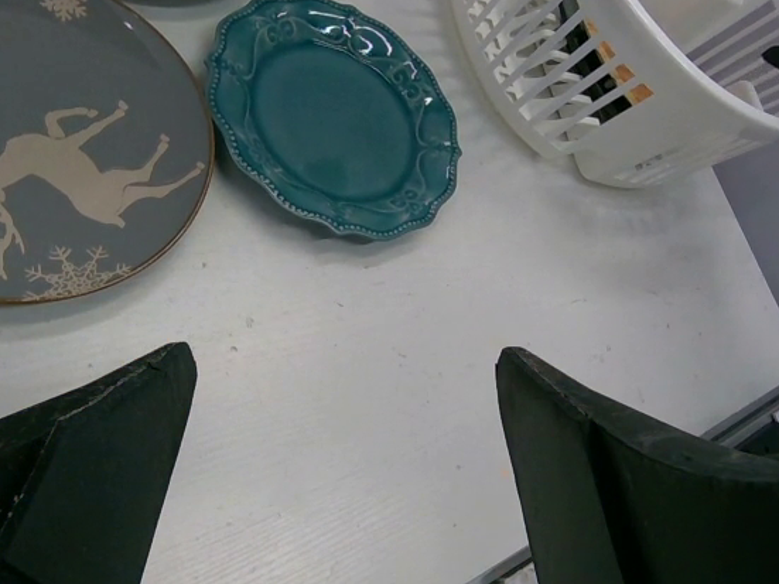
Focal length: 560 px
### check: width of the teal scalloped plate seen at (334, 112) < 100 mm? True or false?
False.

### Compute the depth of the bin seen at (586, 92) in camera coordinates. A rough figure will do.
466 mm.

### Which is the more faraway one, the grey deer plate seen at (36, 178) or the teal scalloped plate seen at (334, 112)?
The teal scalloped plate.

